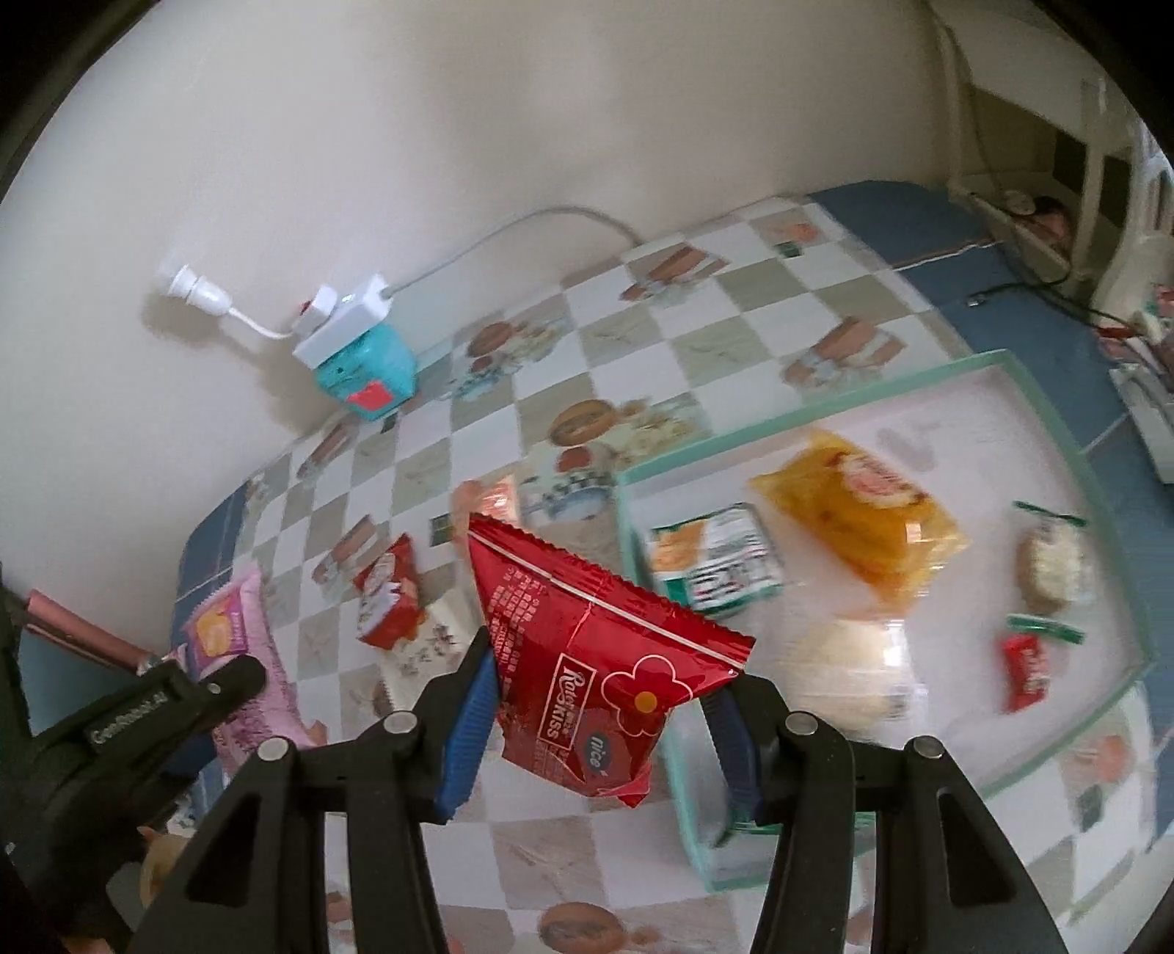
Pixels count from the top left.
Query: If the camera were focused on the orange packet at 859,514, would switching to the small red packet at 386,602 mean focusing nearer?
Result: No
Query: If a robot misplaced the orange packet at 859,514 onto the red snack packet at 588,661's location, which direction in the image fixes it, right or left?
Result: Right
Query: Seen from behind a backlit sign showing this photo, does the orange packet at 859,514 appear to the left or right of the red snack packet at 588,661?
Result: Left
Query: If the orange packet at 859,514 and the small red packet at 386,602 swapped places, would the orange packet at 859,514 look bigger to the camera afterward?
Result: No
Query: If you pull the pale packet at 844,668 toward the centre of the photo, on which side of it are you, right or left?
Result: Left
